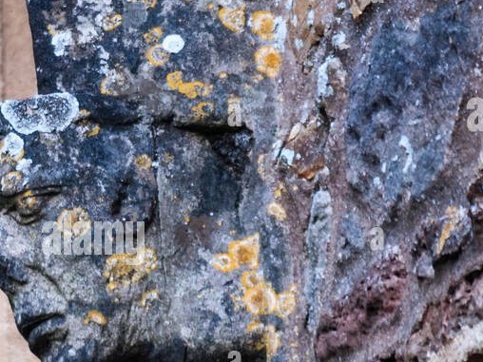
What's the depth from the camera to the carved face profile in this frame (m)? Approximately 1.79 m
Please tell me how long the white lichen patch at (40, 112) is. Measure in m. Approximately 0.06 m
